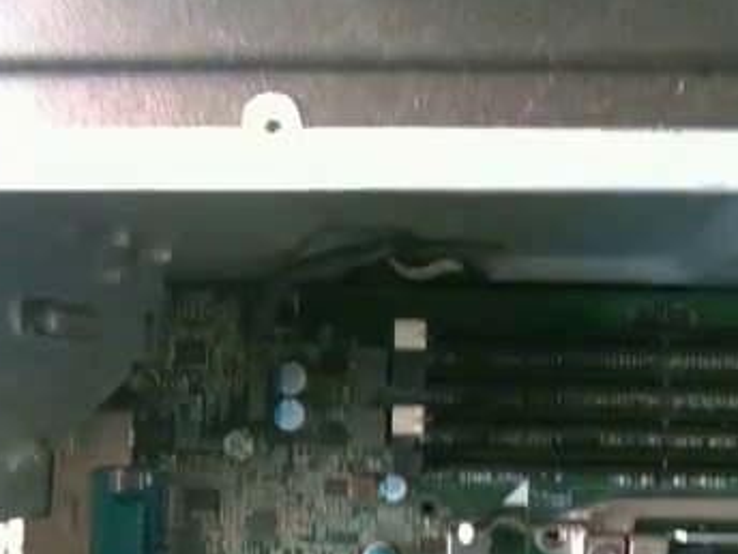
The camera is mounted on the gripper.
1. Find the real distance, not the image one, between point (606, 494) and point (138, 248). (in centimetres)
I'd say 12.5 centimetres.
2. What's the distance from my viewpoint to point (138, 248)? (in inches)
Close to 7.0 inches.
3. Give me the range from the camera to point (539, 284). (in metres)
About 0.212 metres from the camera.
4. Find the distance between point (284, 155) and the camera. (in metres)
I'd estimate 0.075 metres.
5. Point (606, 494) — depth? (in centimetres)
Approximately 20.7 centimetres.
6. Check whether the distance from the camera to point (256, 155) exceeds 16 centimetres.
no
